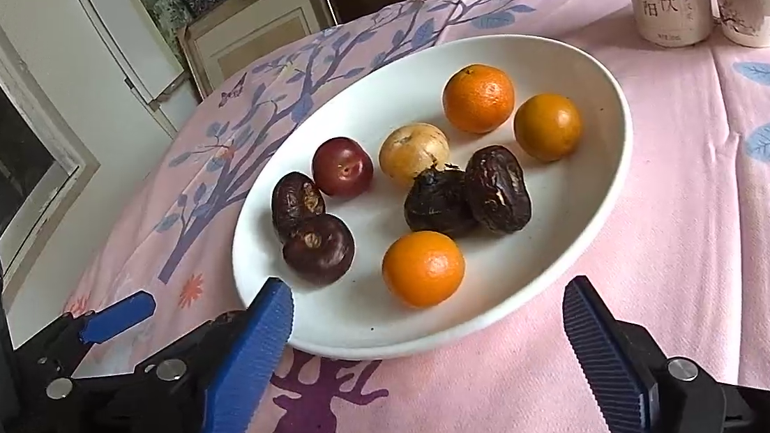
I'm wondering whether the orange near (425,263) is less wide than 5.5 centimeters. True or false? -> True.
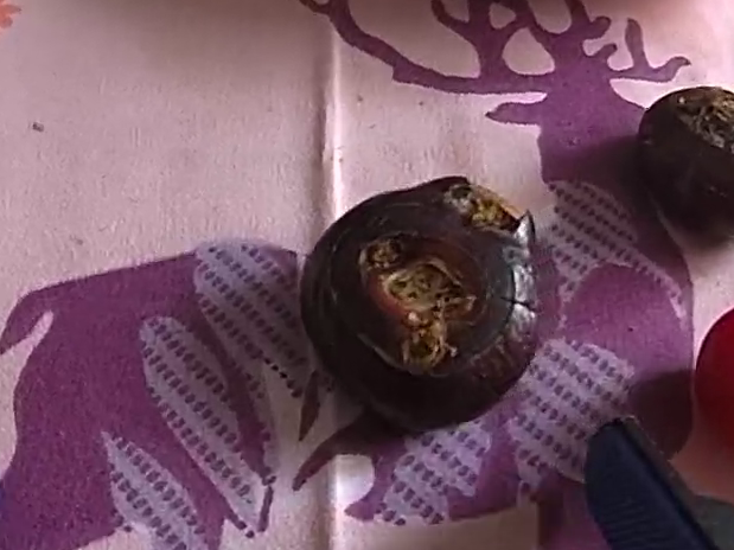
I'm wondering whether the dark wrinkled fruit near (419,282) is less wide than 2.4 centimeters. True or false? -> False.
